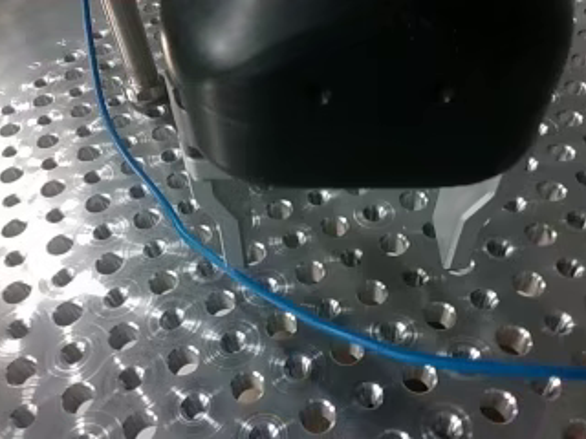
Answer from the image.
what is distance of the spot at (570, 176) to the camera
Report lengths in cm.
Around 18.6 cm.
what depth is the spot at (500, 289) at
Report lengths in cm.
The spot at (500, 289) sits about 16.0 cm away.
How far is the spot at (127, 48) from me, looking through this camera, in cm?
It's about 21.5 cm away.
